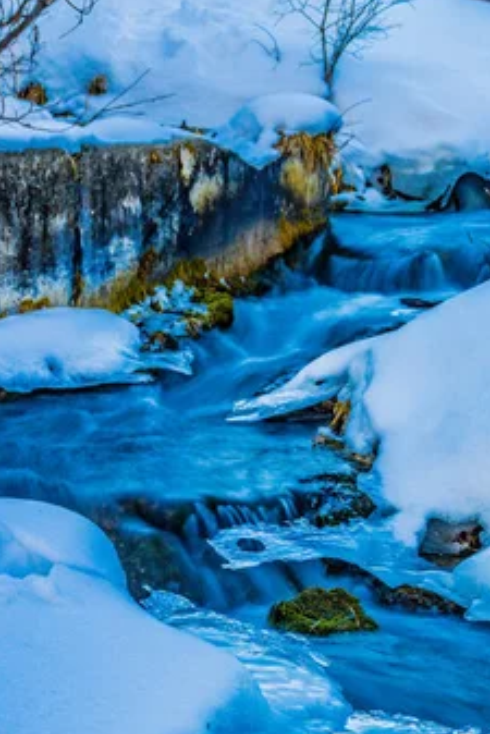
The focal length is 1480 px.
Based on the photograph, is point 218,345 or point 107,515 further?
point 218,345

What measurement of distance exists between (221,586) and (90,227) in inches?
127

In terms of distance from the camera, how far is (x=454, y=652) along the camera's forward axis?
490 centimetres

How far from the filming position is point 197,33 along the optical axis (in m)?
11.6

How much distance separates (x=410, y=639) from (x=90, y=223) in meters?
3.83

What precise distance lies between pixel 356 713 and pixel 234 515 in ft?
5.55

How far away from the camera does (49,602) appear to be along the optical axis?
12.4 feet

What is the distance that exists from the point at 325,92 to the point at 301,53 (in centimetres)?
59

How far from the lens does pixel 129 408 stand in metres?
7.37

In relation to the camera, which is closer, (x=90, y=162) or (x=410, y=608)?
(x=410, y=608)

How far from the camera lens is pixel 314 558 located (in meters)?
5.58

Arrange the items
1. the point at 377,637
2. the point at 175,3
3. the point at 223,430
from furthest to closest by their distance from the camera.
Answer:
the point at 175,3 > the point at 223,430 > the point at 377,637

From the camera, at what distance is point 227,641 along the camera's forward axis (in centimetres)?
479

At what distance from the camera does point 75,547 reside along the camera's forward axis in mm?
4419

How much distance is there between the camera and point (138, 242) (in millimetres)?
8383

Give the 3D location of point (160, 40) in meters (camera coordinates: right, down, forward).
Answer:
(-0.62, -2.40, 11.15)

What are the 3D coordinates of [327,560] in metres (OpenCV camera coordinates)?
(0.31, 0.73, 5.54)

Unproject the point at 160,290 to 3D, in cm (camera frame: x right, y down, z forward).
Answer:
(-48, -43, 851)

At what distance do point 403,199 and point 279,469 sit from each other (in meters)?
4.81

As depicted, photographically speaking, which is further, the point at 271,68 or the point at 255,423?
the point at 271,68

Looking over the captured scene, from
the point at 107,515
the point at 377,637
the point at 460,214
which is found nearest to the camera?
the point at 377,637

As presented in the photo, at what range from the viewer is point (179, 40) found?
1114 cm

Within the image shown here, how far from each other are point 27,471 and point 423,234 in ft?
14.0
